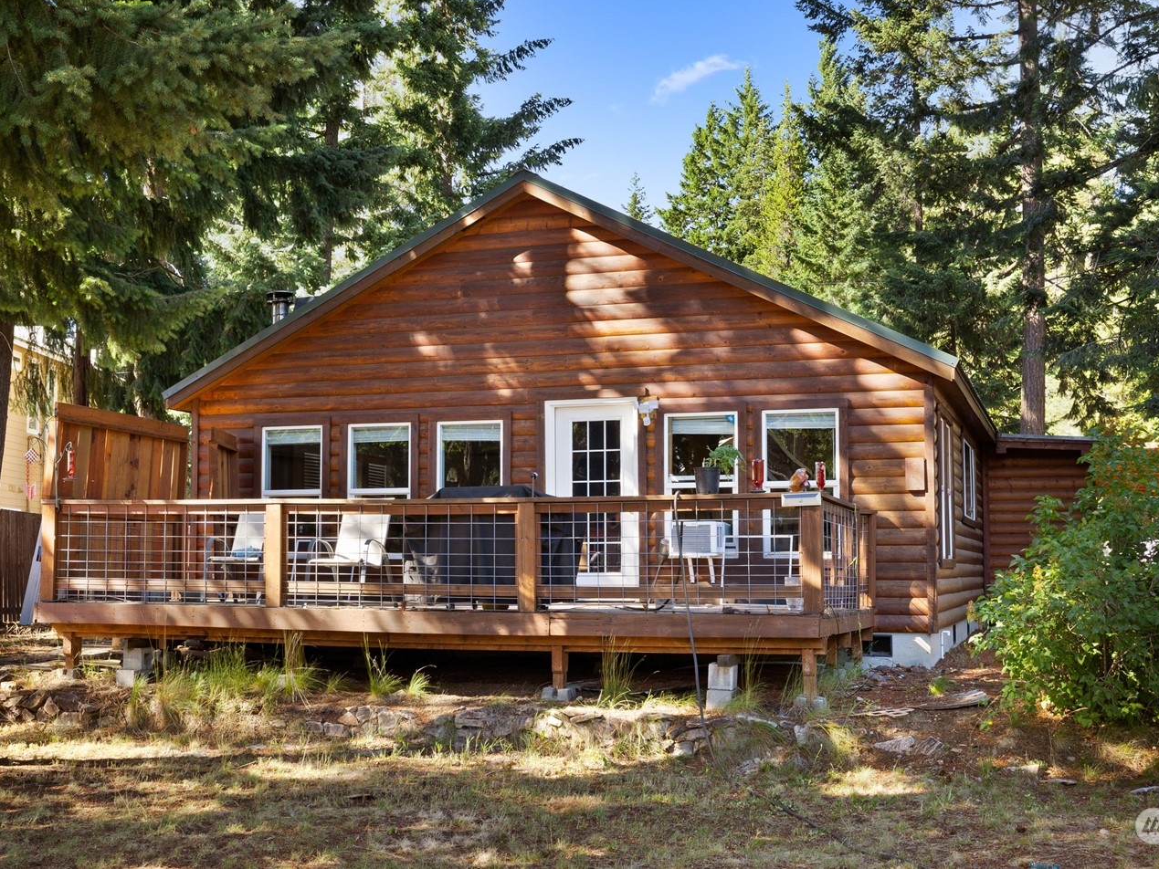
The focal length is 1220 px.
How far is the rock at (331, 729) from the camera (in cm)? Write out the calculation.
Edges: (305, 726), (352, 732)
Physical size: about 37.4 cm
Size in pixels = sqrt((352 - 305)^2 + (732 - 726)^2) = 47 px
Depth = focal length * physical size / size in pixels = 1220 * 37.4 / 47 = 970.8 cm
